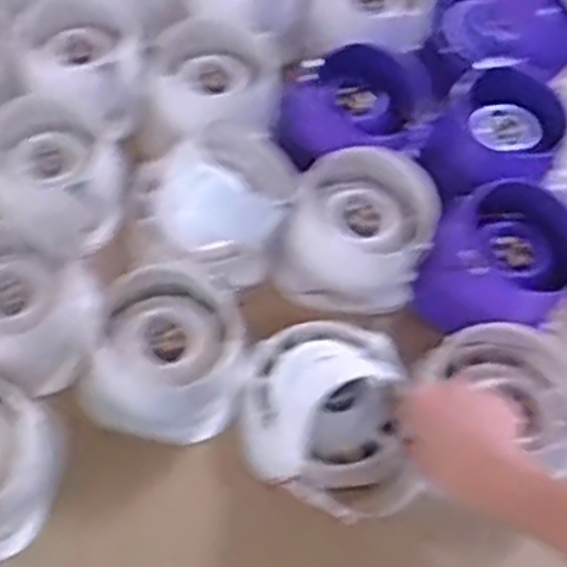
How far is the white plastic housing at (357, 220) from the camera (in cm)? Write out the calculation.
Edge pixels: (386, 149), (334, 312)
Real size ~ 16.1 cm
Size in the image = sqrt((386 - 334)**2 + (312 - 149)**2) = 171 px
Focal length ~ 820 px
Depth = focal length * real size / size in the image = 820 * 16.1 / 171 = 77.2 cm
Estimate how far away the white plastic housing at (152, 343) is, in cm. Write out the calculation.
Edge pixels: (168, 262), (168, 444)
Real size ~ 16.1 cm
Size in the image = 444 - 262 = 182 px
Depth = focal length * real size / size in the image = 820 * 16.1 / 182 = 72.5 cm
